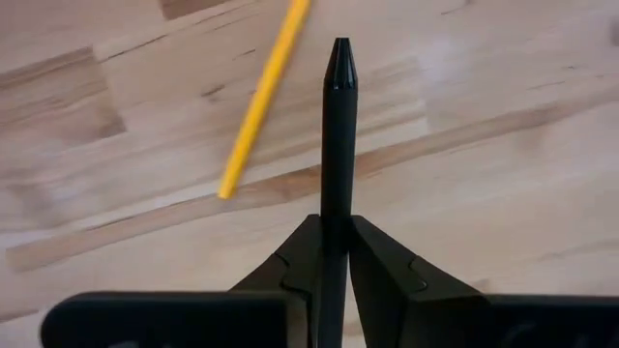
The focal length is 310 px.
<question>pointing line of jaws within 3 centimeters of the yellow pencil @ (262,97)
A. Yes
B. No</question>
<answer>B</answer>
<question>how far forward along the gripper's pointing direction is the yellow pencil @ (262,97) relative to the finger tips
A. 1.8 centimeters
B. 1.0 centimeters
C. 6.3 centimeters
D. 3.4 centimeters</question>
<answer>C</answer>
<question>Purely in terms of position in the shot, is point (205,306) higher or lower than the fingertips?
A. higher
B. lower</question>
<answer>B</answer>
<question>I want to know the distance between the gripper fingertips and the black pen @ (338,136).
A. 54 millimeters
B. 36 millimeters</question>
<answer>B</answer>
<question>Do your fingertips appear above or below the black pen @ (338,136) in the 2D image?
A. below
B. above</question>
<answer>A</answer>
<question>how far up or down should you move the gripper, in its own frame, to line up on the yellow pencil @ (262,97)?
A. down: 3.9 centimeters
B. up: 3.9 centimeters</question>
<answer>B</answer>
